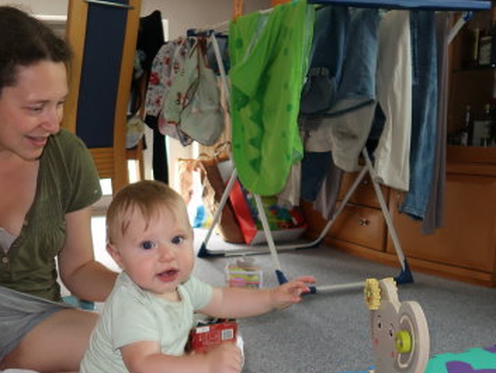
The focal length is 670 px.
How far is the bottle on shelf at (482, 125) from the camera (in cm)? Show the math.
Opposite edges: (485, 104), (483, 147)
Real span ≈ 16.0 cm
Span in pixels = √((485 - 483)² + (147 - 104)²) = 43 px
Distance = focal length · real span / span in pixels = 670 · 16.0 / 43 = 249.3 cm
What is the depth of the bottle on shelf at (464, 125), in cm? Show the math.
Opposite edges: (468, 105), (464, 146)
Real span ≈ 15.7 cm
Span in pixels = √((468 - 464)² + (146 - 105)²) = 41 px
Distance = focal length · real span / span in pixels = 670 · 15.7 / 41 = 256.6 cm
